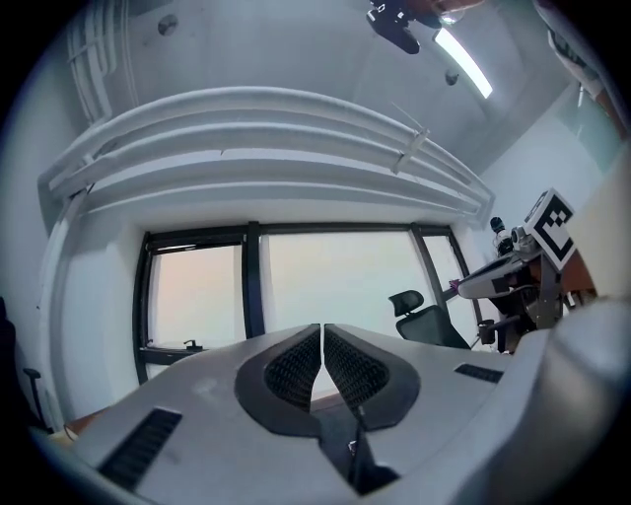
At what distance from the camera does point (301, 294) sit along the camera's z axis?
1001 mm

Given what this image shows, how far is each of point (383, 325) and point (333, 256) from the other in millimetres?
671

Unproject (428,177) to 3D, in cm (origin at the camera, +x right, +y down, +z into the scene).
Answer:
(104.2, -71.5, 113.5)

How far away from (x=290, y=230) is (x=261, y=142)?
0.629m

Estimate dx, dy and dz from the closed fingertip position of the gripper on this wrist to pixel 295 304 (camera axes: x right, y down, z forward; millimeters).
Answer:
(-163, 297, 855)

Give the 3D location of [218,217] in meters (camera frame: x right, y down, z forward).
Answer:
(-0.668, -0.233, 0.876)

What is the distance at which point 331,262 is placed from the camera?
115.7 centimetres

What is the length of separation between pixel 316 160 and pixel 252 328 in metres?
1.120

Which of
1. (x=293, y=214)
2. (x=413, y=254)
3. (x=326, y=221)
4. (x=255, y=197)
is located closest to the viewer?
(x=255, y=197)

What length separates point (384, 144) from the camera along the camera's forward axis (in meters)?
0.833

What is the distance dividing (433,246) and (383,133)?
147.0 cm

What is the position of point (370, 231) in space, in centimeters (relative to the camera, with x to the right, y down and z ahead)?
(50.0, -20.3, 138.3)

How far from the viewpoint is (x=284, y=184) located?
3.024 feet

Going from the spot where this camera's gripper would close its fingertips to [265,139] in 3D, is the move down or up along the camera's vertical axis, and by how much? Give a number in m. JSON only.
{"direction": "up", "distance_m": 0.663}

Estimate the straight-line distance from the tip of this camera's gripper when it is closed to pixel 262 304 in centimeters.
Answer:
84.0

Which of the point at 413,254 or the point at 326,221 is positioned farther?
the point at 413,254

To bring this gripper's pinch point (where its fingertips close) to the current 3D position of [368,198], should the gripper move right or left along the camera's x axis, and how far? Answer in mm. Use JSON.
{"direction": "right", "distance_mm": 376}

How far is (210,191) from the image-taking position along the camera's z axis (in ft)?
2.514

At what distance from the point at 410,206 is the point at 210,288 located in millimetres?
1731

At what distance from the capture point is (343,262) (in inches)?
46.62

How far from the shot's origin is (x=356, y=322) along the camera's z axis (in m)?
1.004

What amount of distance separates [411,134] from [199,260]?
167.0 cm

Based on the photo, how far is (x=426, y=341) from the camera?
0.748 m

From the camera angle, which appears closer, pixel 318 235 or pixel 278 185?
pixel 278 185

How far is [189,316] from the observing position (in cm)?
74.2

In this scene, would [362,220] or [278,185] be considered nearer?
[278,185]

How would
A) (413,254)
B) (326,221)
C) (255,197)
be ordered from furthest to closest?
(413,254), (326,221), (255,197)
